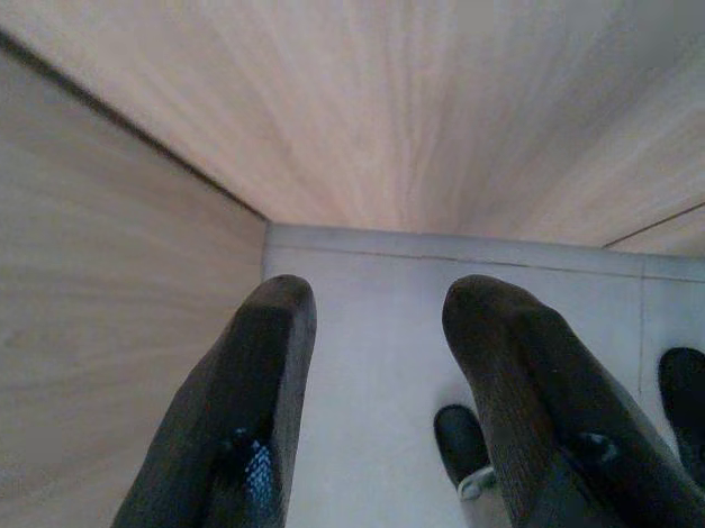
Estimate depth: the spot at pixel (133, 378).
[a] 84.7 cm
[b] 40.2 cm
b
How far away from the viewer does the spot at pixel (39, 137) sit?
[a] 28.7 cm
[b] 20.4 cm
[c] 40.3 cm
a
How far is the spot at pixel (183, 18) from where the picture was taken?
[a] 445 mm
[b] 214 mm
b
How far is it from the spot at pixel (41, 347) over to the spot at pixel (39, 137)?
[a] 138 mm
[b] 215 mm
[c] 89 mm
a
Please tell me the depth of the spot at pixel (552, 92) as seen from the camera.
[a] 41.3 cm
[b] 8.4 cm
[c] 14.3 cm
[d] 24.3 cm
d
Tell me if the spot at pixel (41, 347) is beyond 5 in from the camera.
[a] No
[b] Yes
b
